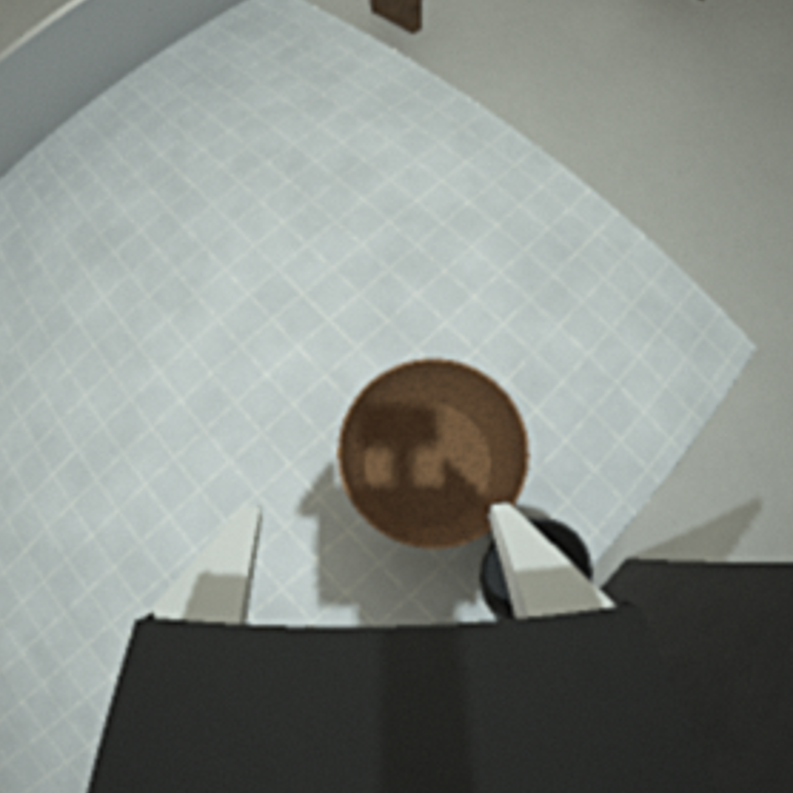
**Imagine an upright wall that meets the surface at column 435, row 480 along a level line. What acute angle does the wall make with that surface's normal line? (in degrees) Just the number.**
0

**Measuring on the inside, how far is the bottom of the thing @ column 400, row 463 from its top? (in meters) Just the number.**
0.069

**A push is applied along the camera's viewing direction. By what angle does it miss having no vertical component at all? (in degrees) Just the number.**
75

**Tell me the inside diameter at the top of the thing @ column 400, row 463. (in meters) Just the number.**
0.129

